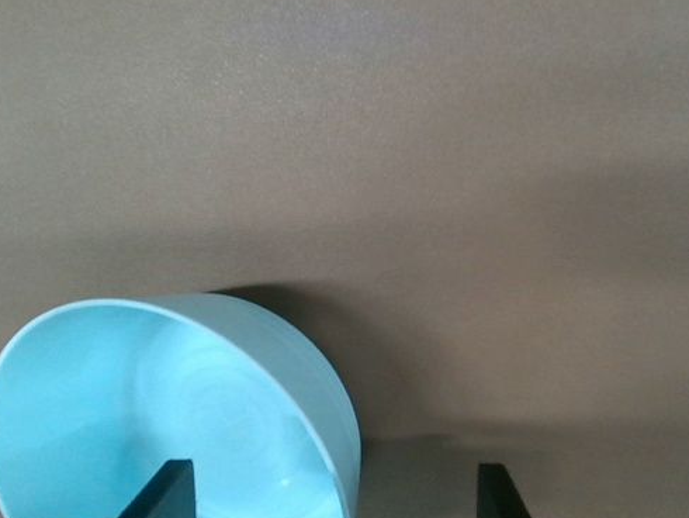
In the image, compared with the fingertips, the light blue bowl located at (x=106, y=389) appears higher.
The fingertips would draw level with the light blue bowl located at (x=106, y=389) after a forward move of 36 mm.
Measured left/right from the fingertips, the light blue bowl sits 87 mm to the left.
